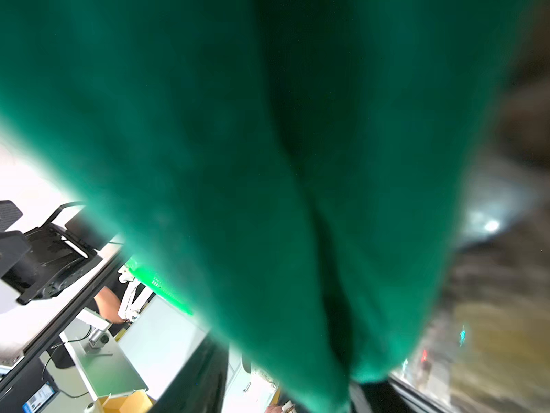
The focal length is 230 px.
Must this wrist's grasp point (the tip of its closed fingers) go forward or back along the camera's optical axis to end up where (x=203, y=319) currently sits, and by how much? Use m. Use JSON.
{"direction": "back", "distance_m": 0.017}

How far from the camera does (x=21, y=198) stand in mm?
539

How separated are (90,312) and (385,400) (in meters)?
1.039

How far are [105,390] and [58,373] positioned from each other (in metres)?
0.169

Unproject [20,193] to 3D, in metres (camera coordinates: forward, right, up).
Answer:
(0.535, -0.578, 0.028)

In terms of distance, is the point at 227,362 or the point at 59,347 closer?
the point at 227,362

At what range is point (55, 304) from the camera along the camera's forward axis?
0.631 m

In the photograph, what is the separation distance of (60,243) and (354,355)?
471mm

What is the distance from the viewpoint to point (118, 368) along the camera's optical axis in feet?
2.721

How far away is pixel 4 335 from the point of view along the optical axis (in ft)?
1.855

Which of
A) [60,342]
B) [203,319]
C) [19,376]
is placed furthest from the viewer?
[60,342]

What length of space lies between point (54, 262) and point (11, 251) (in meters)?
0.237

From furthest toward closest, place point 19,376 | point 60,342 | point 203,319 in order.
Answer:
point 60,342 > point 19,376 > point 203,319

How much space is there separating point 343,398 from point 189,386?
52mm

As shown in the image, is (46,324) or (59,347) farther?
(59,347)

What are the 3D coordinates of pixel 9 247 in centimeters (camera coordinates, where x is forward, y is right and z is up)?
(16.8, -18.9, -2.7)

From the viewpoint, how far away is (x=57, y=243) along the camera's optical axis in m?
0.369

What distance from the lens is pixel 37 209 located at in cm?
56.4

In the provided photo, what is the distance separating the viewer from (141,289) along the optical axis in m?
1.319

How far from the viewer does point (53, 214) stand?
1.259ft

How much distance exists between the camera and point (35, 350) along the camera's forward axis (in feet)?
1.989

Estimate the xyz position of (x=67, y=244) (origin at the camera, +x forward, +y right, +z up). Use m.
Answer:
(0.376, -0.332, -0.057)

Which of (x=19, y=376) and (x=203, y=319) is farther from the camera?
(x=19, y=376)

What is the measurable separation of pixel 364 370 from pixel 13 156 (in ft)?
2.486

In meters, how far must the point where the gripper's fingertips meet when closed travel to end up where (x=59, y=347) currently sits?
1.030

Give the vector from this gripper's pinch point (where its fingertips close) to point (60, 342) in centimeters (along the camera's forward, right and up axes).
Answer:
(66.2, -69.3, -35.9)
